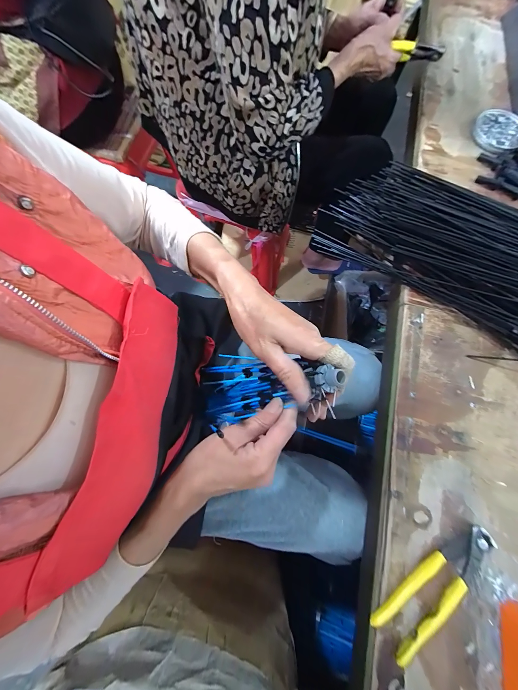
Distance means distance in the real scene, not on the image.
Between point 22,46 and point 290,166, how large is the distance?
618 millimetres

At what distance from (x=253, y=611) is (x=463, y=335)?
1.900 ft

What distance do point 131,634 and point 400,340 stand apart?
21.55 inches

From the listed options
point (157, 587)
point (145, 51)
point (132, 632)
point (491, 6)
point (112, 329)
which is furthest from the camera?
point (491, 6)

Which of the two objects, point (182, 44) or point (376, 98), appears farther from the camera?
point (376, 98)

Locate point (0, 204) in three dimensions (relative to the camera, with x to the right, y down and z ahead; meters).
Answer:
(-0.147, -0.080, 0.144)

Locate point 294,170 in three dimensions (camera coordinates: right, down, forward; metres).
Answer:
(0.084, -0.411, 0.598)

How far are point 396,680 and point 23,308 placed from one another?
1.570 ft

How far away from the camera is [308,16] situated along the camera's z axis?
15.97 inches

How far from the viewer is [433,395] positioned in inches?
13.52

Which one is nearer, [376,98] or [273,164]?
[273,164]

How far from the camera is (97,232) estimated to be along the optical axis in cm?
19.8

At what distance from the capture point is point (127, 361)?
20.3 centimetres

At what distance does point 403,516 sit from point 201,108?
0.754 metres

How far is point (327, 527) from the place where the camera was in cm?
34.3

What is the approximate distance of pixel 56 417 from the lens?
0.591 ft

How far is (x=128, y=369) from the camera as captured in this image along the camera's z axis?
8.07 inches

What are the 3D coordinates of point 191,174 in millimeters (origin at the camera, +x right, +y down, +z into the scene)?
(-170, -431, 640)

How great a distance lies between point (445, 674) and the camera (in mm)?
269

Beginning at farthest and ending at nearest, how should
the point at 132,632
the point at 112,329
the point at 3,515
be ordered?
1. the point at 132,632
2. the point at 112,329
3. the point at 3,515

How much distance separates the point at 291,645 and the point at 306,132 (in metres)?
0.940

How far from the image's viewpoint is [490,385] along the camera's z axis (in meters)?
0.349

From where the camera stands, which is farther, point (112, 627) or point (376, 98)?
point (376, 98)
